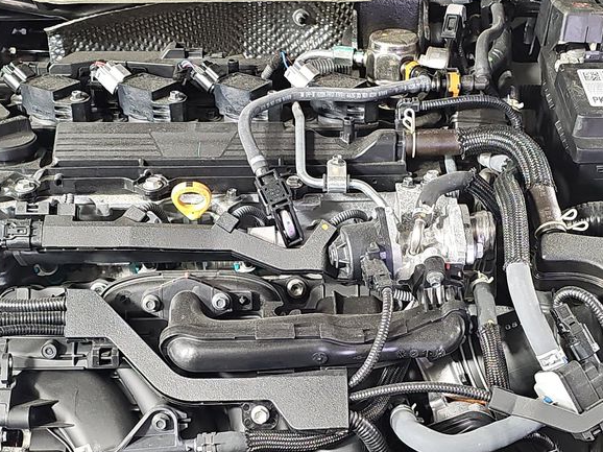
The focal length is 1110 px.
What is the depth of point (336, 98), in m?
0.882
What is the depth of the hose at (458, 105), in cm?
95.1
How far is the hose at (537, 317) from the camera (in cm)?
86.5
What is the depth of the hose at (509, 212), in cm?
89.0
